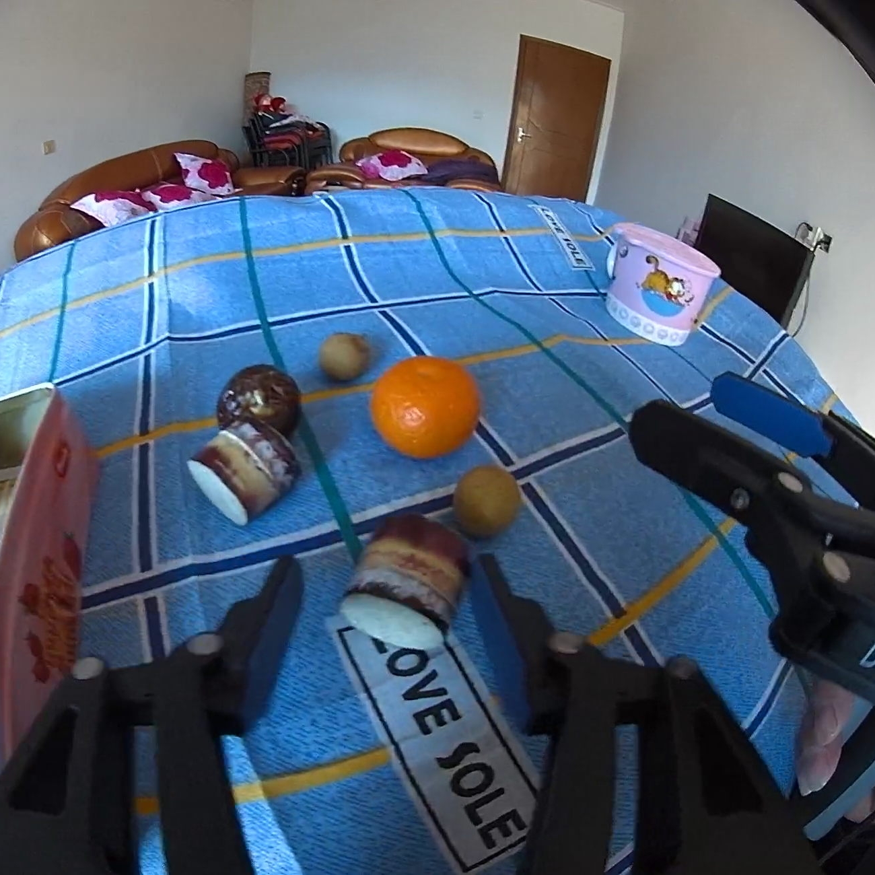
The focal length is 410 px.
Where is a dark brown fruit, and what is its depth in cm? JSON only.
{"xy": [263, 393], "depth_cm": 15.7}
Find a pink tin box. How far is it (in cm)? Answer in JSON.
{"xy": [656, 296], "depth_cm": 26.3}
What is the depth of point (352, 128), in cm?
299.0
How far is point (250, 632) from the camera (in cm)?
7.8
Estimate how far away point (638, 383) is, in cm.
23.2
